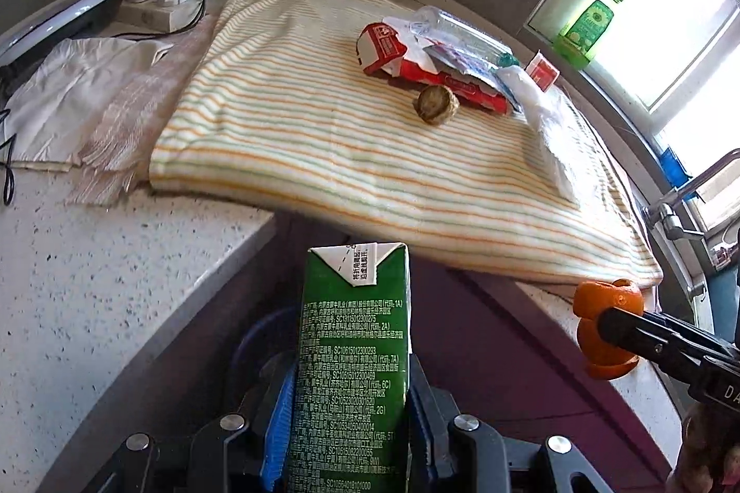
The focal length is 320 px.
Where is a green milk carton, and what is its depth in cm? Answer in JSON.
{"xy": [353, 368], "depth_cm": 9.9}
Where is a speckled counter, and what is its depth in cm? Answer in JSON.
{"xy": [85, 327], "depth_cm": 12.3}
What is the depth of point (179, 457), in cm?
6.6
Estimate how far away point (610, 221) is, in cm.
26.3
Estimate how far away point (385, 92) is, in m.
0.238
